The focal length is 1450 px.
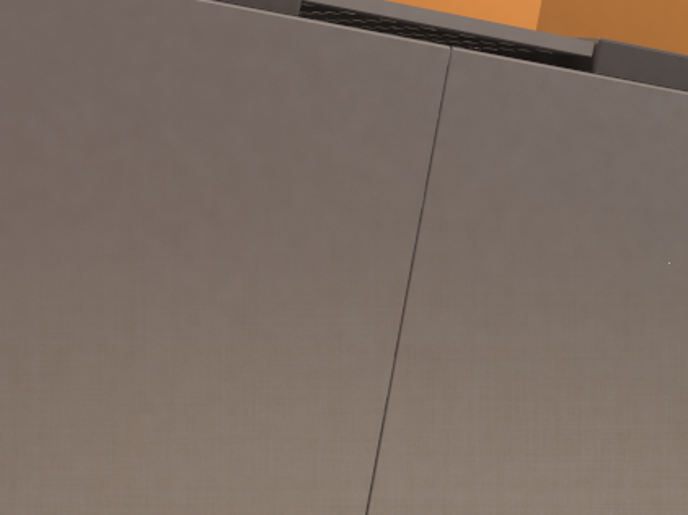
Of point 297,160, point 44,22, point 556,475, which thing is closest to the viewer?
point 44,22

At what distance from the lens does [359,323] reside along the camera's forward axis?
1.40 feet

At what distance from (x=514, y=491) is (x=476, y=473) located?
1cm

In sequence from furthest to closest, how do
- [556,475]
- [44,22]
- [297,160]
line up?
[556,475]
[297,160]
[44,22]

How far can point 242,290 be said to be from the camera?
0.41 m

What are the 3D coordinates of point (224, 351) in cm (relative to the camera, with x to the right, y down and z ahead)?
(-3, 3, 41)

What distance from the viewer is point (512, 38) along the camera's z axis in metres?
0.43

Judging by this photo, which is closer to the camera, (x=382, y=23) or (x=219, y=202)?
(x=219, y=202)

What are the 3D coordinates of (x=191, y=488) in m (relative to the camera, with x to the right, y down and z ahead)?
(-0.04, 0.07, 0.42)

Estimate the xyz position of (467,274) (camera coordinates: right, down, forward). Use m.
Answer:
(0.04, 0.01, 0.43)

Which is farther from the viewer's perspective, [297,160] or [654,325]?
[654,325]

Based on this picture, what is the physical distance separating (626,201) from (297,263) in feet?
0.35

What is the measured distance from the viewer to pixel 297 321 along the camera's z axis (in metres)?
0.42

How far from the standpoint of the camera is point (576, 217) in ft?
1.45

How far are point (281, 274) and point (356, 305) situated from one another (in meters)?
0.02

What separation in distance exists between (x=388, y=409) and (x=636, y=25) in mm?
6738

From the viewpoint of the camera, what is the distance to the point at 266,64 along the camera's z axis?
1.33 ft

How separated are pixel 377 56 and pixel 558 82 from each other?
6 cm

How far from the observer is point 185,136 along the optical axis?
40cm

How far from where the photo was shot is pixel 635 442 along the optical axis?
46 cm

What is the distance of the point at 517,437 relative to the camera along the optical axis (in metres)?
0.45

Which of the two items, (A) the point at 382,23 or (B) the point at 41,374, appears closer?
(B) the point at 41,374
